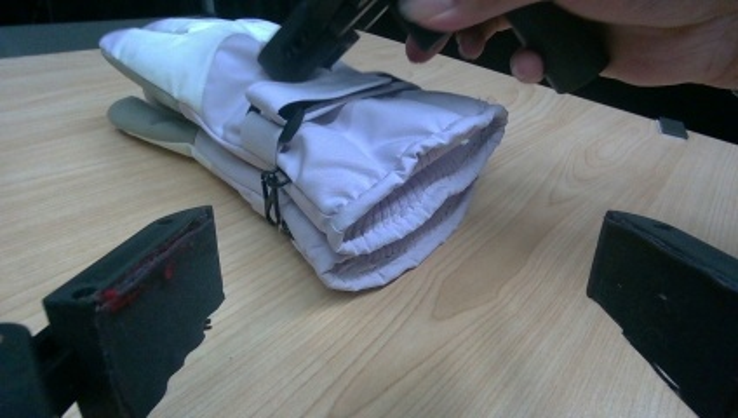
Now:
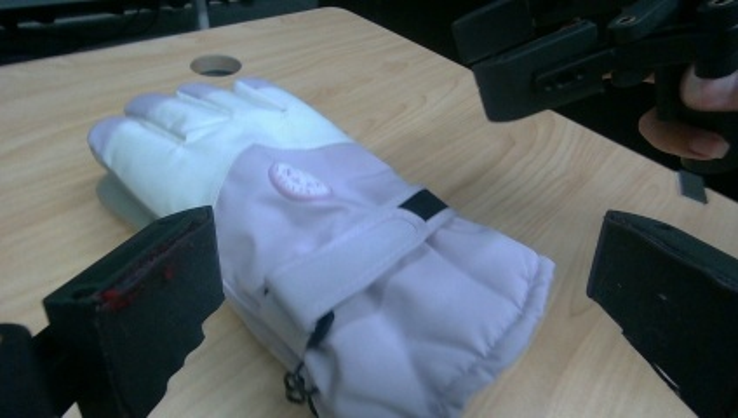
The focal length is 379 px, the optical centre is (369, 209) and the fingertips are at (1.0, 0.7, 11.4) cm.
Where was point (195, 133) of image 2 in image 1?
[197, 27]
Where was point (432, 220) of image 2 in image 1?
[396, 83]
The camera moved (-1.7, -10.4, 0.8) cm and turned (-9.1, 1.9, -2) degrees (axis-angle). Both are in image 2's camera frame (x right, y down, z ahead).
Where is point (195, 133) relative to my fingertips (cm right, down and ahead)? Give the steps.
Same point in image 1: (197, 27)
Lens distortion: small
Without the rotation = (197, 27) rotated by (9.1, -1.9, 2) degrees = (172, -65)
Shift in y = -65 - 133 = -198 px
Pixels from centre = -65 - 209 = -274 px
Depth = (focal length * move down - pixels from centre * move ahead) / shift = (379 * (-10.4) - (-274) * 0.8) / (-198) = (-3941.6 - (-219.2)) / (-198) = -3722.4 / (-198) = 18.8 cm
Right of the camera = (x - centre x) * depth / focal length = (195 - 369) * 18.8 / 379 = -8.6 cm
Down from the camera = (y - centre y) * depth / focal length = (133 - 209) * 18.8 / 379 = -3.8 cm
From the fingertips = (right, down, depth) - fingertips = (-8.6, -3.8, 18.8) - (1.0, 0.7, 11.4) = (-9.6, -4.5, 7.4) cm
Between the fingers? no
